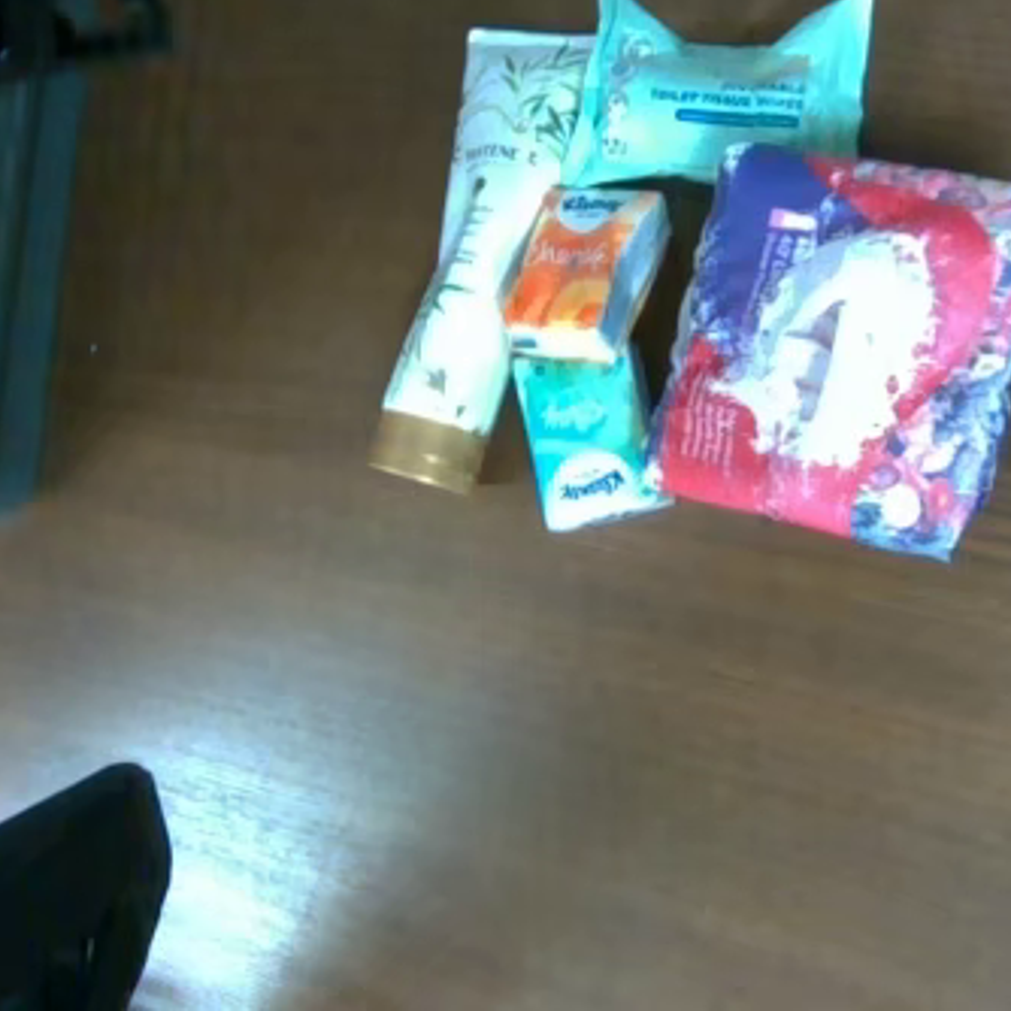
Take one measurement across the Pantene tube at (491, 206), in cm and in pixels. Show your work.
True span ≈ 21.1 cm
Edges: (428, 481), (532, 33)
Span in pixels = √((532 − 428)² + (481 − 33)²) = 460 px
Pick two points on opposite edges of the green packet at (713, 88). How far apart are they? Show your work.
True span ≈ 11.2 cm
Edges: (586, 83), (861, 95)
Span in pixels = √((861 − 586)² + (95 − 83)²) = 275 px
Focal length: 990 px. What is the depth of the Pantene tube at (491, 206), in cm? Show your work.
Depth = focal length × true span ÷ span in pixels = 990 × 21.1 ÷ 460 = 45.4 cm
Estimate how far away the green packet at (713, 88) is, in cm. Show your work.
Depth = focal length × true span ÷ span in pixels = 990 × 11.2 ÷ 275 = 40.3 cm
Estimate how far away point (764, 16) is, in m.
0.43
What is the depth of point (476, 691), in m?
0.45
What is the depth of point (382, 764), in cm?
46.5
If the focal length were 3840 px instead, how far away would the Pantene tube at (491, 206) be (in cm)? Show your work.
Depth = focal length × true span ÷ span in pixels = 3840 × 21.1 ÷ 460 = 176.1 cm
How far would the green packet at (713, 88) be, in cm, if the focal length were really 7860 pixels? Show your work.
Depth = focal length × true span ÷ span in pixels = 7860 × 11.2 ÷ 275 = 320.1 cm
